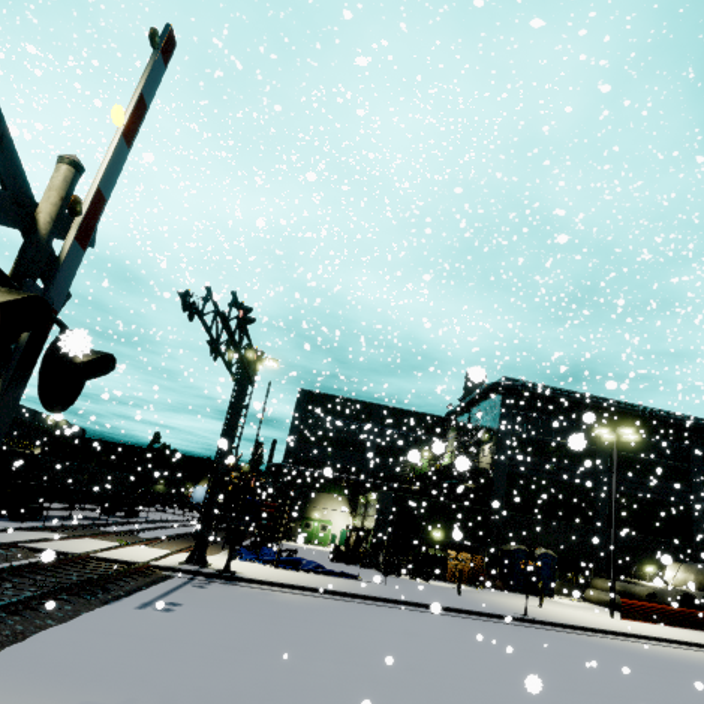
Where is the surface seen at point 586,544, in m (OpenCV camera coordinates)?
(17.02, 14.05, 32.08)

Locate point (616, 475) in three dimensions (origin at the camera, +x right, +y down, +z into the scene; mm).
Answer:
(14697, 6951, 24687)

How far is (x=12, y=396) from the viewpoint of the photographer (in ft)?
14.0

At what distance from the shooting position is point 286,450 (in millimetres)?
48243

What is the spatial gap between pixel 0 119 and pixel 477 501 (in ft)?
121

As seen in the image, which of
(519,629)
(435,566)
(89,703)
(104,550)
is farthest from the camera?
(435,566)

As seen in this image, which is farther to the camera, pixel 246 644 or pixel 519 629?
pixel 519 629

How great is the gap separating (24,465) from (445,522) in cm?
2626

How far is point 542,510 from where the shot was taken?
32683 mm

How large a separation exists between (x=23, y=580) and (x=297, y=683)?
29.2 feet

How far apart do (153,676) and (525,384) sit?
3092 cm

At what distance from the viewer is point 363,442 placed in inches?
1940

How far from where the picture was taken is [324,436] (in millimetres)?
49183

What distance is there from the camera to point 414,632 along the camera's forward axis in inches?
534

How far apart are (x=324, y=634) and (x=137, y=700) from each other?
6.17 meters

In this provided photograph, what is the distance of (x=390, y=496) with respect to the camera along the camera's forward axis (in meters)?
32.0

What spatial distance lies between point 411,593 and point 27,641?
15.3 meters

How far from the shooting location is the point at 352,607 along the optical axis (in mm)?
16319

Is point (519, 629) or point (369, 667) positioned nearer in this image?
point (369, 667)

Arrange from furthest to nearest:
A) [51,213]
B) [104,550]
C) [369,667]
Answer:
[104,550]
[369,667]
[51,213]

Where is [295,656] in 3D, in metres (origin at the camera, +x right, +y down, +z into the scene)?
(-1.13, 6.40, 9.67)

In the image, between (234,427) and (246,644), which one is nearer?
(246,644)

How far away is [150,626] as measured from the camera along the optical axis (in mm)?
10484
